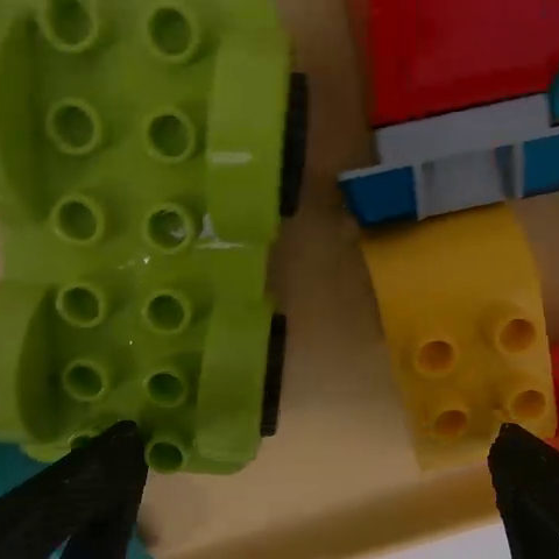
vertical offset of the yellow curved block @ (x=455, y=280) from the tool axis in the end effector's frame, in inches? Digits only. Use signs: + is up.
1.4
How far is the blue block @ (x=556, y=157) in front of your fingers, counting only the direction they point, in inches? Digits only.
0.7
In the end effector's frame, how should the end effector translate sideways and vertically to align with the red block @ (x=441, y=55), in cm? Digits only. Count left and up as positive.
(-2.1, 7.4)
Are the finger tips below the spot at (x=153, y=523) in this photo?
no
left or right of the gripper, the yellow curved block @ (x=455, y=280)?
right
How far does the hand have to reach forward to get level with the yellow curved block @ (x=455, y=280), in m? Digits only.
0.010
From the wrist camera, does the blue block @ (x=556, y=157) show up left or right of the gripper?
right
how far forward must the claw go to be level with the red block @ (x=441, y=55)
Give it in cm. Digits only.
1.5
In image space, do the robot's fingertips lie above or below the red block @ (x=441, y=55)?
below
